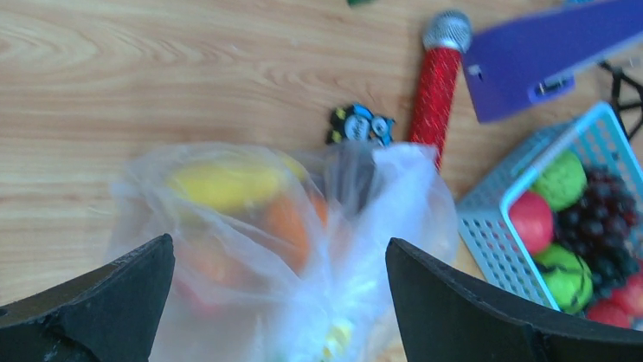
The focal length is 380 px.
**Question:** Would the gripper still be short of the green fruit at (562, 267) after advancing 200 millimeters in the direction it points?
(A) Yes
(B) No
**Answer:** B

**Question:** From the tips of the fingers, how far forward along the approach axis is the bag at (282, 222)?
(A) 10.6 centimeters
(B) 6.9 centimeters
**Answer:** B

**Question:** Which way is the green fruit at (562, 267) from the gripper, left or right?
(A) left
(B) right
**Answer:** B

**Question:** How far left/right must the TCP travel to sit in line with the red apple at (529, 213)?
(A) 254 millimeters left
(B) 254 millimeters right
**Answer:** B

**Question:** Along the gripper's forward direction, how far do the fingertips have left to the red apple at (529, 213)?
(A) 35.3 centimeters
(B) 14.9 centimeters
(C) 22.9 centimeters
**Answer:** B

